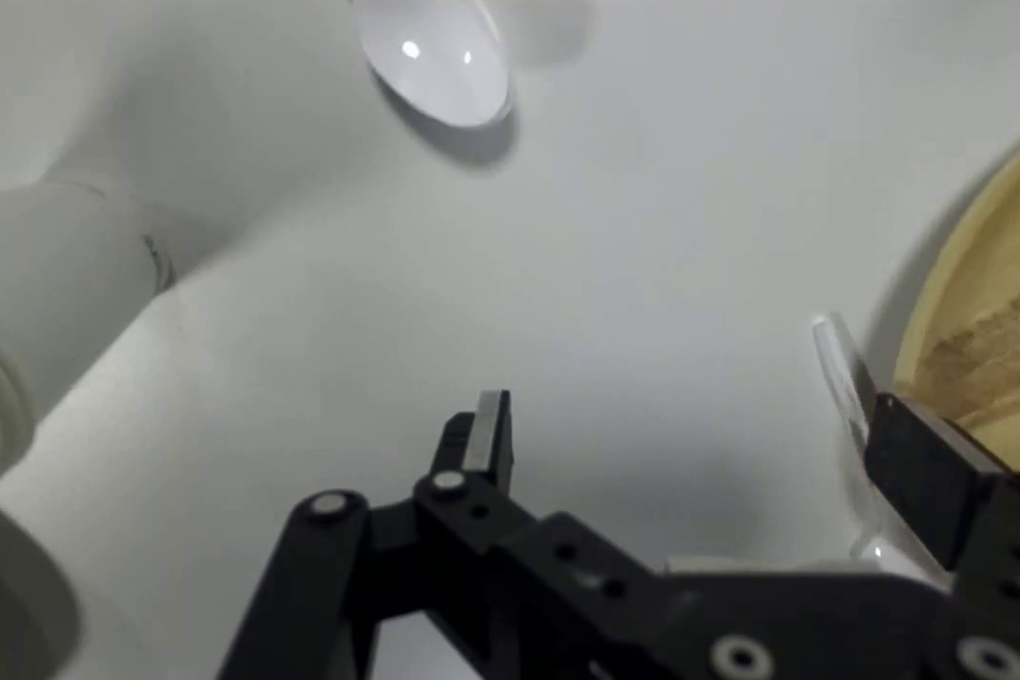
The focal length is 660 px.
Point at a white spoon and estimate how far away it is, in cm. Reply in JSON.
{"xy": [432, 47], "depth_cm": 19.3}
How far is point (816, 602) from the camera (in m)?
0.083
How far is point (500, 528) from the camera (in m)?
0.101
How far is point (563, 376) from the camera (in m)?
0.269
